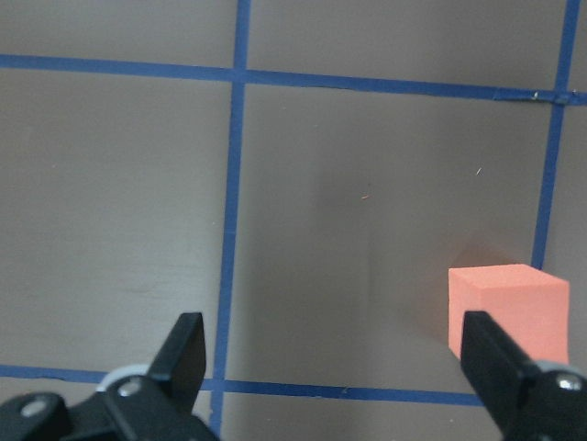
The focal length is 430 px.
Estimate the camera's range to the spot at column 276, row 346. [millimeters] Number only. 340
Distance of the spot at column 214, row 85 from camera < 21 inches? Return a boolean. True
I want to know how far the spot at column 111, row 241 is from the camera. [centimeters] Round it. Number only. 33
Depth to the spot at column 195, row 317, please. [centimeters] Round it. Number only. 14
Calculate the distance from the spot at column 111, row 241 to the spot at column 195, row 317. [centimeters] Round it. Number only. 22
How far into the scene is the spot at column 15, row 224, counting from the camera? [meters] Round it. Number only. 0.33
